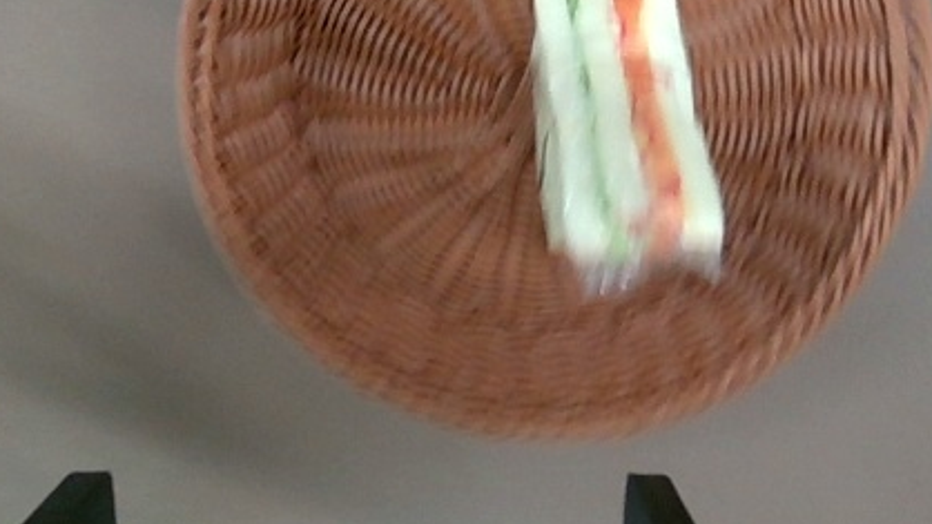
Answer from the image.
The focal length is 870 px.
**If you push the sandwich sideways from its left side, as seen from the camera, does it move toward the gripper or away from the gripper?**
away from the gripper

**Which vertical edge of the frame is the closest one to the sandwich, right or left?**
right

